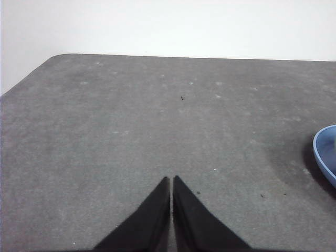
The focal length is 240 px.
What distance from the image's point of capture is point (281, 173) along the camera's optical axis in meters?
0.31

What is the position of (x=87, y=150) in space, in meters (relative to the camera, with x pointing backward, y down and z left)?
(-0.324, 0.033, 0.115)

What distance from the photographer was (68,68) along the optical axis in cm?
58.6

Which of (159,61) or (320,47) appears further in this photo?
(320,47)

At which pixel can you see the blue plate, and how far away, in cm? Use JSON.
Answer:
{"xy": [326, 155], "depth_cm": 32.8}

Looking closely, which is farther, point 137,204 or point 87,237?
point 137,204

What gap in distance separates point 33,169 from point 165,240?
0.810 ft

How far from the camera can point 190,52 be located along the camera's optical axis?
2.278 ft

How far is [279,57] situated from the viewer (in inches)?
28.39

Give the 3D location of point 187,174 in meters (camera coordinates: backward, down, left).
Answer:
(-0.295, 0.060, -0.020)

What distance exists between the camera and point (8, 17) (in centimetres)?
61.6

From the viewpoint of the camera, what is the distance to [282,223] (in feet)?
0.80

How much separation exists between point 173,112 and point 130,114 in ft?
0.24

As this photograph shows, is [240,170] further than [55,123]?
No

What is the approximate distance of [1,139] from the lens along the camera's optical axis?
0.34m

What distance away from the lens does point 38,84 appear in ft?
1.62

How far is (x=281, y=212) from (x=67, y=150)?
27.2 cm

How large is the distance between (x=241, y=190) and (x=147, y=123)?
0.593 feet
